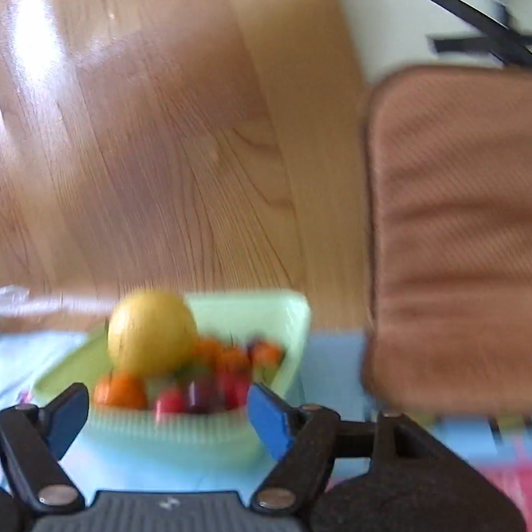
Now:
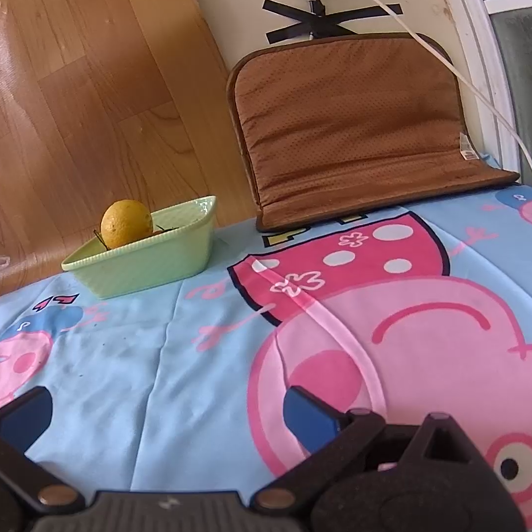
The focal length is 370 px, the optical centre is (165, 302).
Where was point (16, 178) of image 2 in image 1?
[43, 194]
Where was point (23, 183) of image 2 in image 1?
[51, 201]
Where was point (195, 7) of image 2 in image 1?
out of view
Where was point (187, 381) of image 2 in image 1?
out of view
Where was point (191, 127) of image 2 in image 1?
[294, 168]
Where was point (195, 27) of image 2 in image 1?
[319, 3]
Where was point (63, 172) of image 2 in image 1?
[101, 198]
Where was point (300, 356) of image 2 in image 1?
out of view
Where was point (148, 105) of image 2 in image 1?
[232, 120]
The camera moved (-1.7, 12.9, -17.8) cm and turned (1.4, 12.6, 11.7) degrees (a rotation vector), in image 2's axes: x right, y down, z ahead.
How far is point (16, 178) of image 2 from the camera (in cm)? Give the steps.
Same point in image 1: (43, 194)
Lens distortion: too large to triangulate
Estimated depth ~ 57.7 cm
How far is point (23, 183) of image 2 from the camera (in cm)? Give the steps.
Same point in image 1: (51, 201)
Lens distortion: too large to triangulate
Estimated depth ~ 58.0 cm
